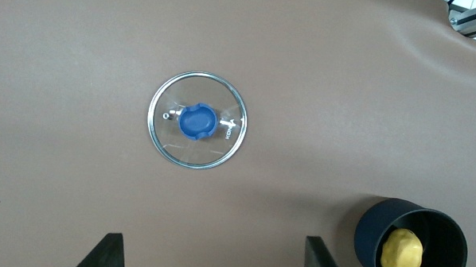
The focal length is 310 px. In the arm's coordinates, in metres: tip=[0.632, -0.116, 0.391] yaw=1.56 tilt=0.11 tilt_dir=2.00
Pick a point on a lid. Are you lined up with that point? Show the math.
Lid: pixel (215, 152)
Where the gripper would land: (207, 162)
Offset right in the image ≈ 0.015 m
Offset up in the image ≈ 0.018 m
Image right, in the arm's axes = (cos(yaw), sin(yaw)) = (cos(1.56), sin(1.56)) = (0.011, 1.000)
Image up, in the arm's axes = (-sin(yaw), cos(yaw)) = (-1.000, 0.011)
Move = offset right · image right + offset up · image up = 0.015 · (0.011, 1.000) + 0.018 · (-1.000, 0.011) = (-0.018, 0.015) m
Goal = tip + move = (0.632, -0.116) + (-0.018, 0.015) = (0.614, -0.101) m
Distance to move = √((-0.018)² + 0.015²) = 0.023 m
Lined up (within 0.02 m)? 0.023 ≥ 0.02, so no
